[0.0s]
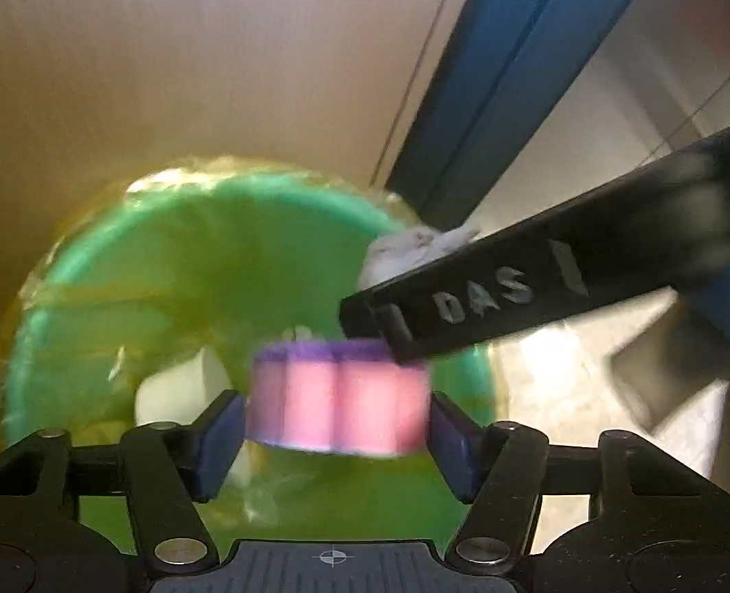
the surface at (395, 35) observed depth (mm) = 302
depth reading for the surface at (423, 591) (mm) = 55
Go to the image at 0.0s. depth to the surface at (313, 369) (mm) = 133
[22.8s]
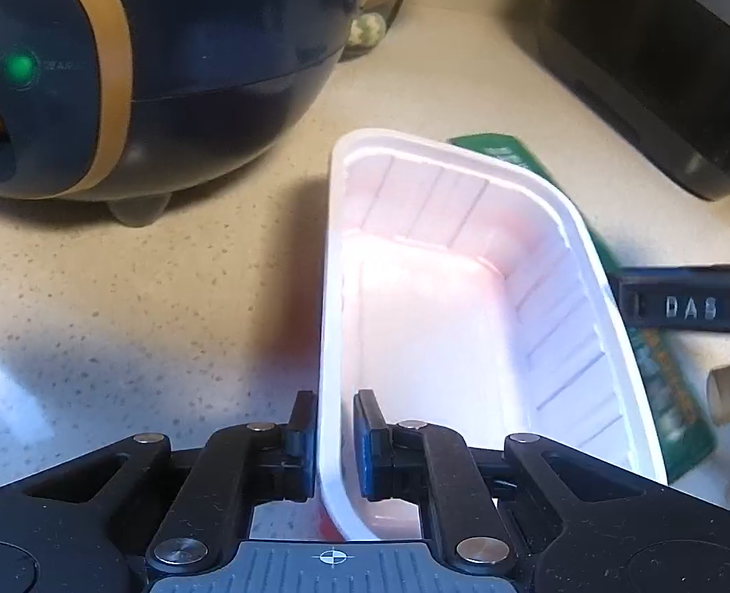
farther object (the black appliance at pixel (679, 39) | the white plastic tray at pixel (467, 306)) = black appliance
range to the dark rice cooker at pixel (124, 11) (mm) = 108
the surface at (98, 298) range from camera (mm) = 182
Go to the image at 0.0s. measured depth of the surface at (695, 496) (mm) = 67
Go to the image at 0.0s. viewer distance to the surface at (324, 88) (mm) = 322
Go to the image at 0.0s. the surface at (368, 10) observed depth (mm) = 271
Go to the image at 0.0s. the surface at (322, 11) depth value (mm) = 258
